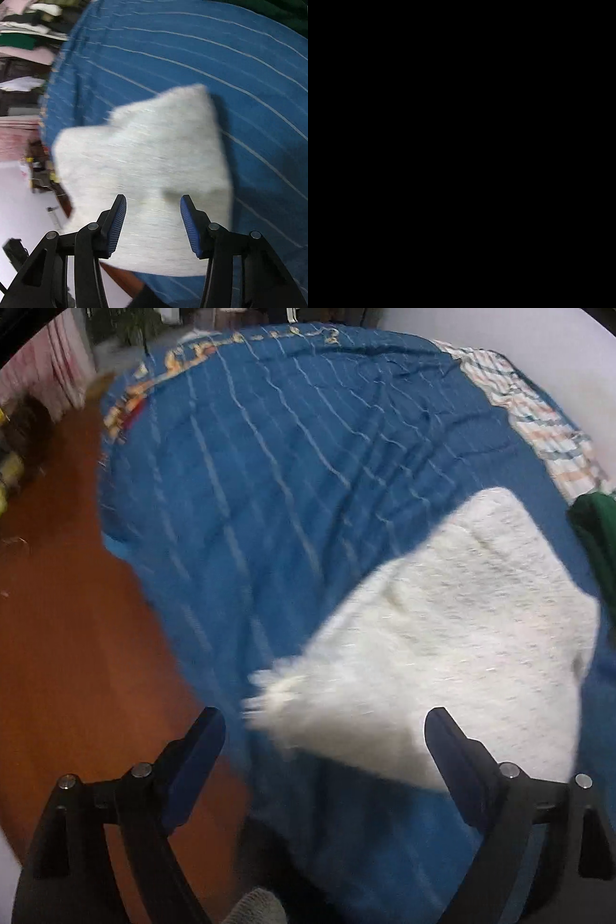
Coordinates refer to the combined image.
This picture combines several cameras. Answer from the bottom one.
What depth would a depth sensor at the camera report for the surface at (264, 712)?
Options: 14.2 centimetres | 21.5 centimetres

21.5 centimetres

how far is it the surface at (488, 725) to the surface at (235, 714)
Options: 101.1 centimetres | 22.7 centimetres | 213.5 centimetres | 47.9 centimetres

22.7 centimetres

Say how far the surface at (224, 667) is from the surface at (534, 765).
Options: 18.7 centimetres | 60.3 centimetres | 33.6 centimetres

33.6 centimetres

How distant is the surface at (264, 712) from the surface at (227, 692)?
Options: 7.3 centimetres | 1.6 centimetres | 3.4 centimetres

3.4 centimetres

